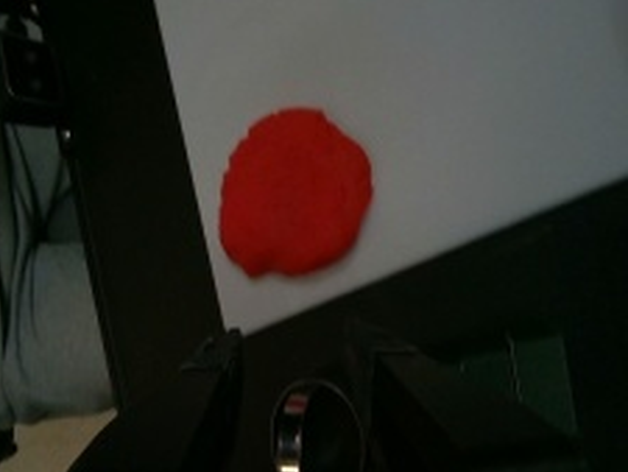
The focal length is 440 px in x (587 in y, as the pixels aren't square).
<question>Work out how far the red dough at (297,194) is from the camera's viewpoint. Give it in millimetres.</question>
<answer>Somewhere near 262 mm.</answer>
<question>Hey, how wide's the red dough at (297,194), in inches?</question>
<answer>It measures about 3.7 in.</answer>
